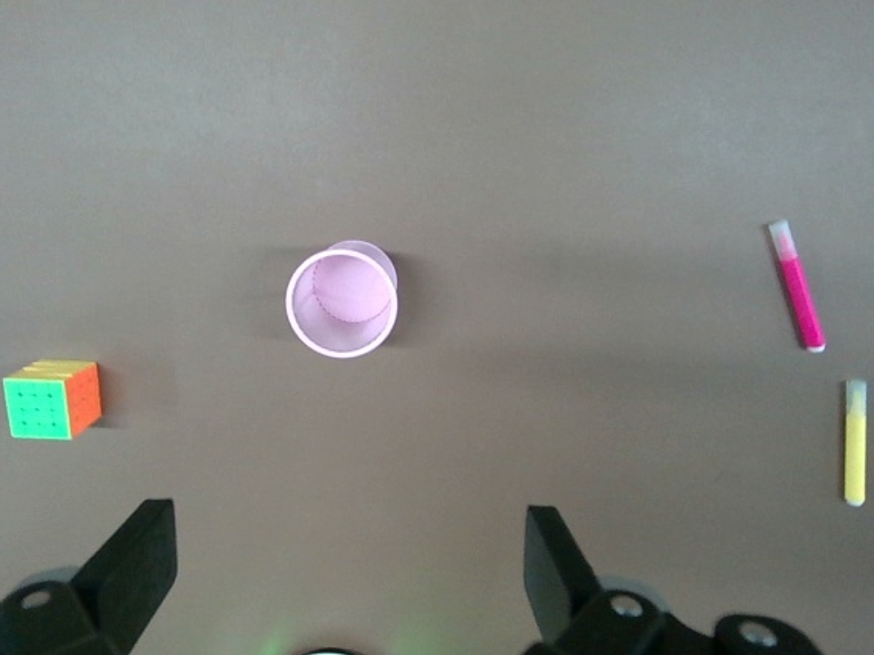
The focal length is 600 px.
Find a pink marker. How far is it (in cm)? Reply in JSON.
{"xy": [793, 275], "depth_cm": 54.4}
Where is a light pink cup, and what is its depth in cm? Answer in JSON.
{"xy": [341, 301], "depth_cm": 57.3}
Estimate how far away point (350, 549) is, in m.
0.643
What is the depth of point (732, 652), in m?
0.092
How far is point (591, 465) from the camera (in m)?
0.606
